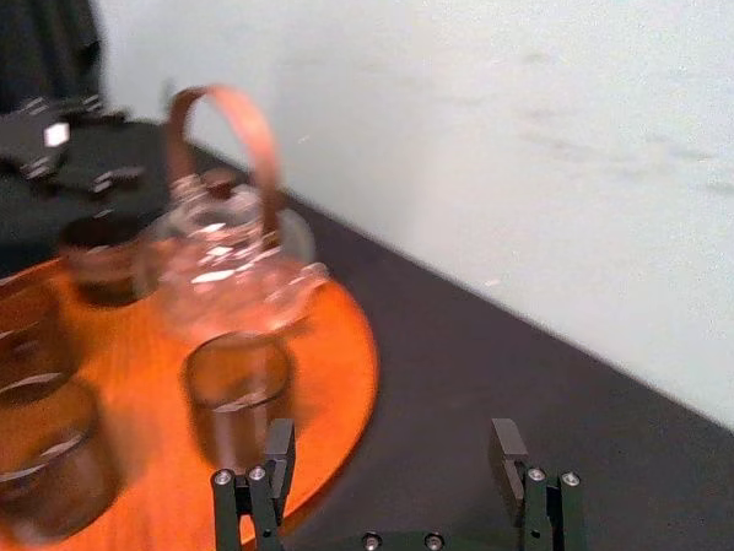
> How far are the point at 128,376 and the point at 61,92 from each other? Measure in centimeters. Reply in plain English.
Straight-line distance, the point at 128,376 to the point at 61,92: 82.4 cm.
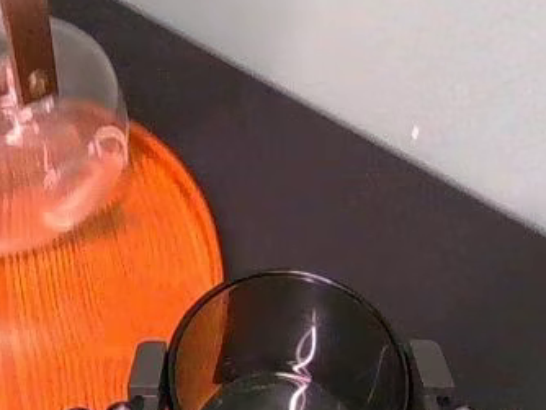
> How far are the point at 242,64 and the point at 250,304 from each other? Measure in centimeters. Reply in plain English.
Straight-line distance, the point at 242,64 to the point at 250,304: 31.4 cm.
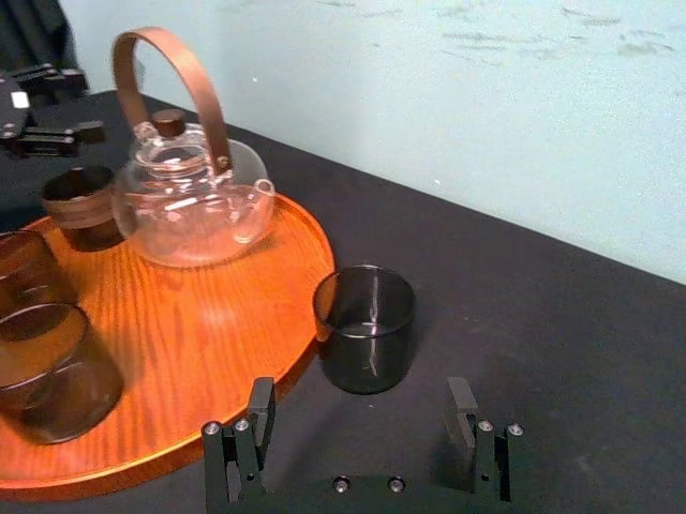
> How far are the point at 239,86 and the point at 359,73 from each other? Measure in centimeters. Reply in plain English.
Straight-line distance, the point at 239,86 to the point at 359,73: 22.9 cm.
